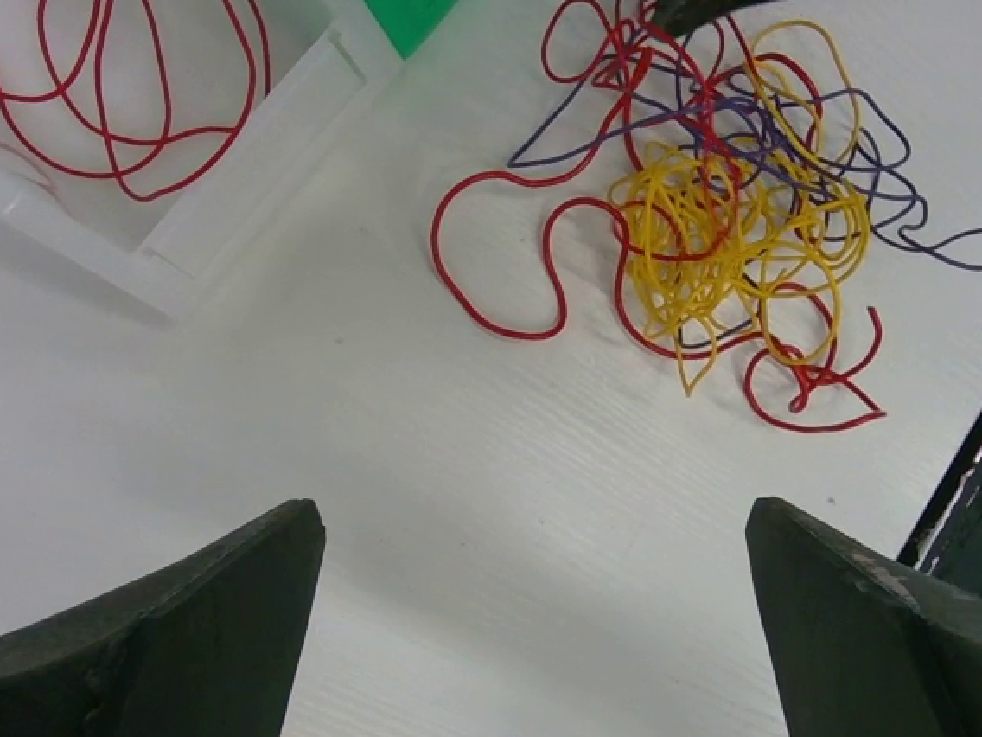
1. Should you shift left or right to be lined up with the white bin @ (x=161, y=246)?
left
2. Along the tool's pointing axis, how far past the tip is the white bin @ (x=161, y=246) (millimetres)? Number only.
116
